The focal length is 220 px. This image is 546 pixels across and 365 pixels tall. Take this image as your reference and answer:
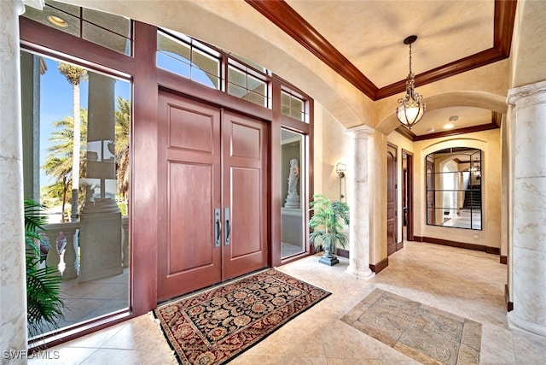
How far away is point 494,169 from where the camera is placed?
187 inches

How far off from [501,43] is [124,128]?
163 inches

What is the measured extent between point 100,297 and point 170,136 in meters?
1.95

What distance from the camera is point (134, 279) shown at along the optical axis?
2320 millimetres

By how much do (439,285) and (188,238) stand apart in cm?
358

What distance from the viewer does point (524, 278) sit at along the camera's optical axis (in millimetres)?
2086

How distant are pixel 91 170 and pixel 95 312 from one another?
147 cm

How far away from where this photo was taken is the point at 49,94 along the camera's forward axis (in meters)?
2.07

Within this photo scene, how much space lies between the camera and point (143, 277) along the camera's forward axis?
237 centimetres

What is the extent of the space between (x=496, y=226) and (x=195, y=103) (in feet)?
21.0

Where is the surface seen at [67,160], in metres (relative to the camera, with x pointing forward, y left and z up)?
(2.16, 2.04, 0.22)

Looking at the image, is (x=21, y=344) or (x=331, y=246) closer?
(x=21, y=344)

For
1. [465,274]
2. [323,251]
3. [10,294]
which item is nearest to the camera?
[10,294]

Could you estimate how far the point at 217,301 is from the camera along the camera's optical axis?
104 inches

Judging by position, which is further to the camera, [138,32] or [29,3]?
[138,32]

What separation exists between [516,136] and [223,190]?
11.1ft

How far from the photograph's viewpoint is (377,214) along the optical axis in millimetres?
3590

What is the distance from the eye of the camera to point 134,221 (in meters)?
2.33

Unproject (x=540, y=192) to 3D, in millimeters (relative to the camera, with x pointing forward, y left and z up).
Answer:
(1992, -2459, -94)

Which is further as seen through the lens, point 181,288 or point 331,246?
point 331,246

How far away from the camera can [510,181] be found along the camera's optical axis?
232cm

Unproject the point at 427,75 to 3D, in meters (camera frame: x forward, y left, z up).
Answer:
(2.91, -2.08, 1.43)

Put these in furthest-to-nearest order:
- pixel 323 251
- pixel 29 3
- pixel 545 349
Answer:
pixel 323 251 → pixel 545 349 → pixel 29 3
